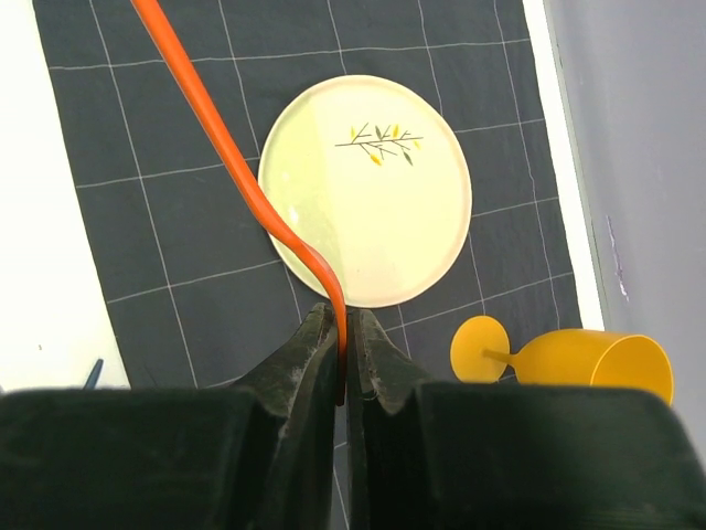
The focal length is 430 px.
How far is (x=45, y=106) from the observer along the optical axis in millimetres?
312

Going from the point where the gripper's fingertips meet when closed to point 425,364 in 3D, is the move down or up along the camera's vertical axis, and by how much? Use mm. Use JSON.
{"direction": "down", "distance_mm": 83}

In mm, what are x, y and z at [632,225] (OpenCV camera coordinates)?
(334, -42, 507)

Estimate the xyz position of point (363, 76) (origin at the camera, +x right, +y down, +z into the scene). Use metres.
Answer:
(0.012, -0.167, 0.392)

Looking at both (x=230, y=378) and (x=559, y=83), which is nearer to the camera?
(x=230, y=378)

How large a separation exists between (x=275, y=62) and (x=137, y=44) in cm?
10.9

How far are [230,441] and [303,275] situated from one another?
344mm

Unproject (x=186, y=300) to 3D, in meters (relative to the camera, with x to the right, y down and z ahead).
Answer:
(-0.130, 0.031, 0.344)

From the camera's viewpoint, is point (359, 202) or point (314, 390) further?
point (359, 202)

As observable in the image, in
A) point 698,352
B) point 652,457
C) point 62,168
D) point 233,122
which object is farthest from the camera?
point 698,352

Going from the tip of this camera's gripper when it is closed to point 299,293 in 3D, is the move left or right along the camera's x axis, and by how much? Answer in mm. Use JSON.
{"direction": "left", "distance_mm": 42}

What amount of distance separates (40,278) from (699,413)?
2.189ft

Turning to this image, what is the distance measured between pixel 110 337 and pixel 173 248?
81mm

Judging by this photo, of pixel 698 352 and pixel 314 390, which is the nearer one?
pixel 314 390

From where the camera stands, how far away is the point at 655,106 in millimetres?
453

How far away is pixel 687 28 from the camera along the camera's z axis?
41.2cm

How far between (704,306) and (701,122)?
19.1cm

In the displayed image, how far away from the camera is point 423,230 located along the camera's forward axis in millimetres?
418

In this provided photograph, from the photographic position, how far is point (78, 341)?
318 mm

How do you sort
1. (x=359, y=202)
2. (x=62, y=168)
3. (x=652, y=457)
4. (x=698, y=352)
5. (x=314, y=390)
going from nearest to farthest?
(x=652, y=457) → (x=314, y=390) → (x=62, y=168) → (x=359, y=202) → (x=698, y=352)

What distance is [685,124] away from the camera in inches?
16.98

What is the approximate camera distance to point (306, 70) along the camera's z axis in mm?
383

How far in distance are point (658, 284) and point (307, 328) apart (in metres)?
0.53

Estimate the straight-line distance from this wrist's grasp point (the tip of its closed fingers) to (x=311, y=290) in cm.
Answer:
23.4

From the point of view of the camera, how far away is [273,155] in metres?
0.37

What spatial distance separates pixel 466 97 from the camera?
445mm

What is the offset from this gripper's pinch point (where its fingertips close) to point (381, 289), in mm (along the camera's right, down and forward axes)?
(31, 8, 251)
